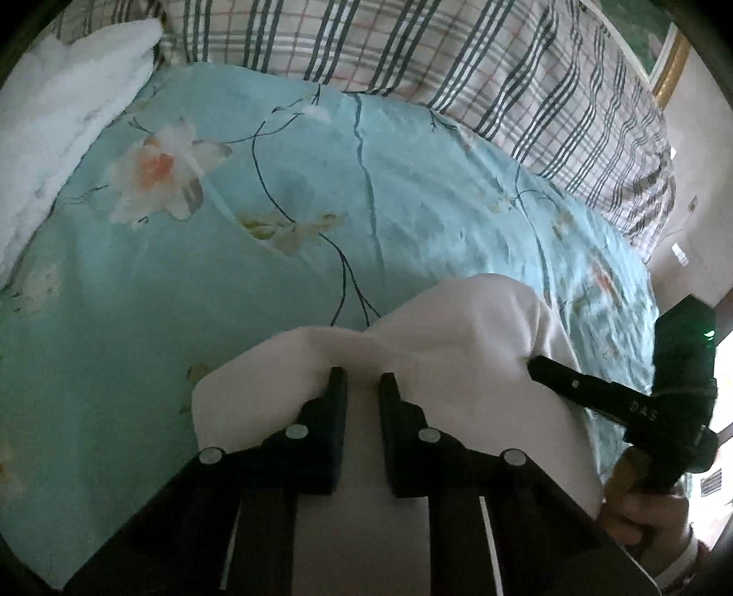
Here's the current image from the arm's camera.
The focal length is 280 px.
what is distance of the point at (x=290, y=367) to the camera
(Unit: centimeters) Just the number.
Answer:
11.1
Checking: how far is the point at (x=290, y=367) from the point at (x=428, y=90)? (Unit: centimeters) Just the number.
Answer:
34.1
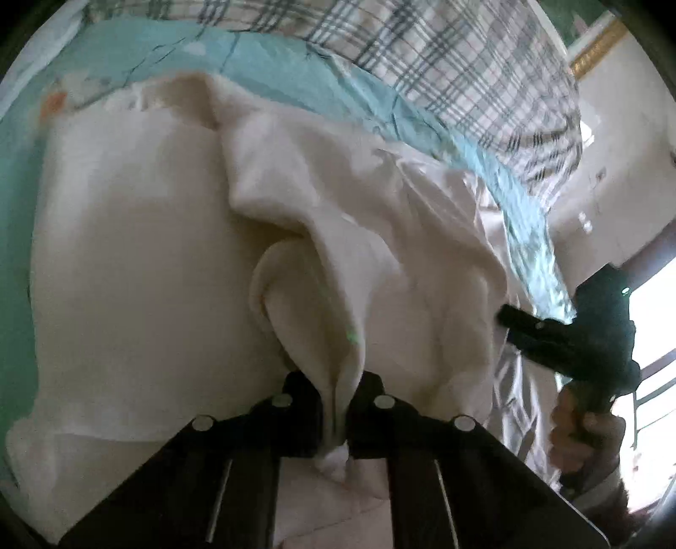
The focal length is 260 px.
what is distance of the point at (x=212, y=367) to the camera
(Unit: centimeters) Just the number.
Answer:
10.2
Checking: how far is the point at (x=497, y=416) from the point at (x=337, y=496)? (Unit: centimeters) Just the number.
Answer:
17.6
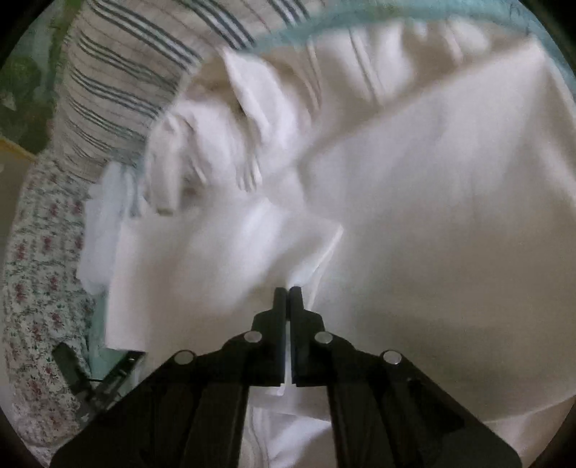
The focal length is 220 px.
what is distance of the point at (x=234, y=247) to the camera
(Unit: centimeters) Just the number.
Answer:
16.1
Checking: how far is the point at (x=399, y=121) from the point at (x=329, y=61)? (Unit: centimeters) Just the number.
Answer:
7.0
